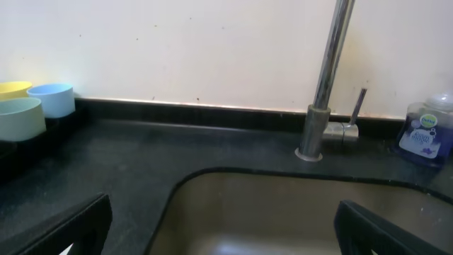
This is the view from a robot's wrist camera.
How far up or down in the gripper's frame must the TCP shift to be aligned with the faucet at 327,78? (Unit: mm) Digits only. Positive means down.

25

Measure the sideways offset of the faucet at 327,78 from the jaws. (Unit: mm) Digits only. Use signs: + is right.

151

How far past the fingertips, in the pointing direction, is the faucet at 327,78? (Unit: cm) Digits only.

28.0

